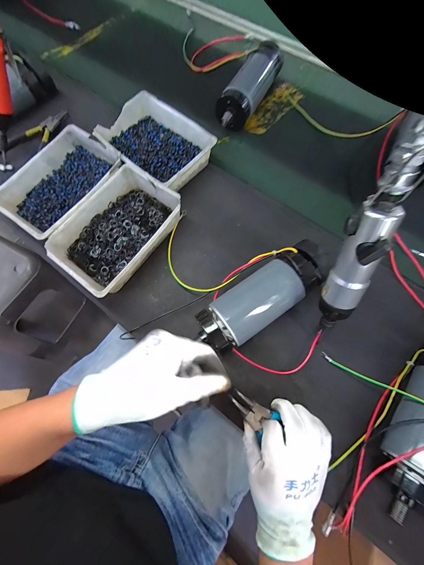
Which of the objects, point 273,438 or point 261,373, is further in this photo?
point 261,373

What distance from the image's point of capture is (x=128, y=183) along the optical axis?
0.439m

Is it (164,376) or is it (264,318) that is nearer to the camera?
(164,376)

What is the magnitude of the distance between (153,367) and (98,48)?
0.878 meters

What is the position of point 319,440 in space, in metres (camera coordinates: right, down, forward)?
(0.127, 0.187, 0.282)

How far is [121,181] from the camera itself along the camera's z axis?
1.404 ft

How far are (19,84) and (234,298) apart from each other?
62.5 cm

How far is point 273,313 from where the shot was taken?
33.3 cm

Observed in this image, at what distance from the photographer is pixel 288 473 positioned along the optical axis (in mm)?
257

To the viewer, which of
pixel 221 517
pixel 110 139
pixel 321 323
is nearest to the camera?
pixel 321 323

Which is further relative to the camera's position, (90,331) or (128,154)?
(90,331)

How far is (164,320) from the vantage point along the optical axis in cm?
37.5

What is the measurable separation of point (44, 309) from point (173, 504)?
1122 millimetres

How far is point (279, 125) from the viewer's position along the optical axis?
1.755ft

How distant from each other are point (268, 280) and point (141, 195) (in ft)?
0.935

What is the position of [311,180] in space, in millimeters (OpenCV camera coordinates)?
(196, -201, 471)

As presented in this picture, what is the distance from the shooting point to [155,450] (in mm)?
457

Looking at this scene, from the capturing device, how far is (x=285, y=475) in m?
0.256

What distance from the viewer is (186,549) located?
0.392 metres

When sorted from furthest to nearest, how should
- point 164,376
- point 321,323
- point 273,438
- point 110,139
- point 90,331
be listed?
point 90,331 → point 110,139 → point 321,323 → point 273,438 → point 164,376

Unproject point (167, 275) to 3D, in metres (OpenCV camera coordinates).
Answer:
(-0.075, -0.012, 0.407)

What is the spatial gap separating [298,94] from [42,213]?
621 mm

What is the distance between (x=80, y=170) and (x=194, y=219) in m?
0.255
